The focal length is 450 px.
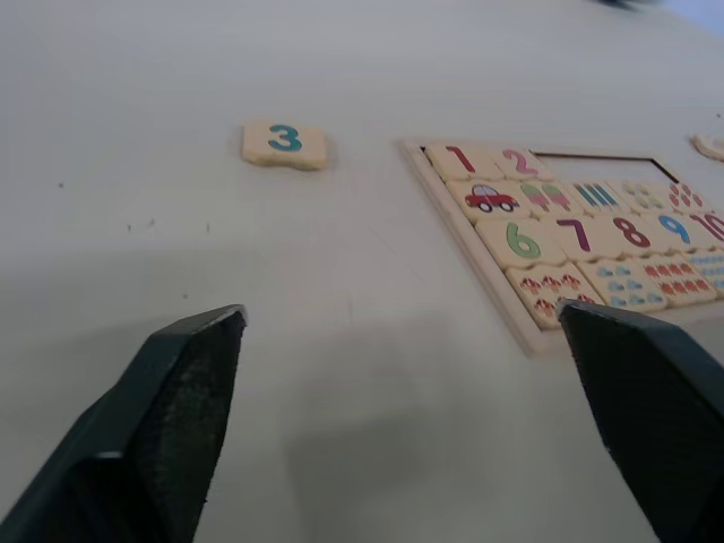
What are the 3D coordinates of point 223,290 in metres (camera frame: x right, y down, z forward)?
(-0.041, 0.006, 0.135)

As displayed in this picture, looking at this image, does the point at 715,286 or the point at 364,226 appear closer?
the point at 364,226

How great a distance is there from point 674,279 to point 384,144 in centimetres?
14.9

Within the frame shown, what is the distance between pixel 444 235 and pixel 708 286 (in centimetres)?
13.4

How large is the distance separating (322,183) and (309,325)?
0.070 metres

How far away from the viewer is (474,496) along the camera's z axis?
0.115 meters

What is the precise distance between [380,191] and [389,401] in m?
0.095

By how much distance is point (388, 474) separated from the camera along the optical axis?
0.369 feet

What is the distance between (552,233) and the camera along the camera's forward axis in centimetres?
19.9

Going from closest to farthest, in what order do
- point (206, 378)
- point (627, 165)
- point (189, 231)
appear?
point (206, 378), point (189, 231), point (627, 165)

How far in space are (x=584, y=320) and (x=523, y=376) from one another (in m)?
0.062

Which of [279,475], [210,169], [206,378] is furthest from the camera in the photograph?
[210,169]

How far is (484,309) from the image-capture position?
0.161m

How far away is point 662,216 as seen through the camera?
23.9 centimetres

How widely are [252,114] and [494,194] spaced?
11.7cm

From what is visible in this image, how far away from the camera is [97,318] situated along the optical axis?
4.67 inches

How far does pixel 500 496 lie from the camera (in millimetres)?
116

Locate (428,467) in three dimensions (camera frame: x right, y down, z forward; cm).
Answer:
(1.8, 5.2, 11.7)

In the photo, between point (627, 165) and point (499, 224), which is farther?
point (627, 165)

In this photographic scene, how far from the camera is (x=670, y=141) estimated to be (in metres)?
0.329

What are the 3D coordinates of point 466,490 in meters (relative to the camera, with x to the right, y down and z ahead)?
(0.028, 0.057, 0.115)

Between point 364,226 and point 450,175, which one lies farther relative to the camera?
point 450,175

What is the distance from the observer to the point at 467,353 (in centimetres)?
14.5
